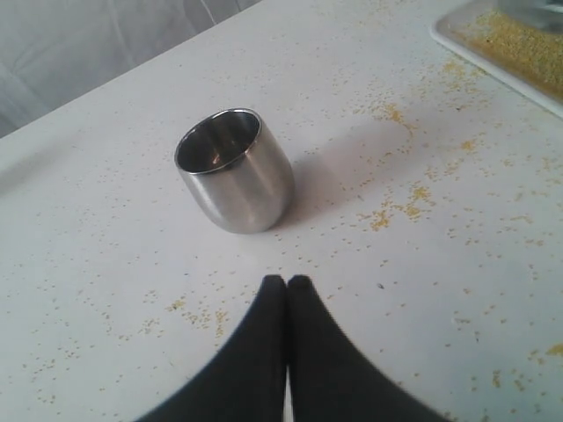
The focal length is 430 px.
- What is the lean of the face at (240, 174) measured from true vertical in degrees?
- 5 degrees.
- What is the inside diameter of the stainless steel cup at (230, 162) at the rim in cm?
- 6.1 centimetres.
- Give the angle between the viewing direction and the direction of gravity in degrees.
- 47 degrees.
